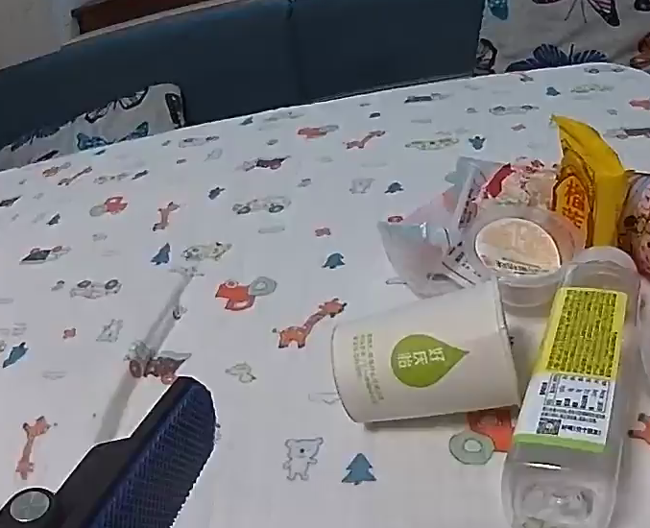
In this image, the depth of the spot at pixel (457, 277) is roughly 352 mm.
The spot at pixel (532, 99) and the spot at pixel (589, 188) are 353 mm apart.
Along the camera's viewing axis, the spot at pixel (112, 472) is 84 mm out.
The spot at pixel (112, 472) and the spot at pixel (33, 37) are 1842 mm apart.
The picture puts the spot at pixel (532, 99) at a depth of 622 mm.
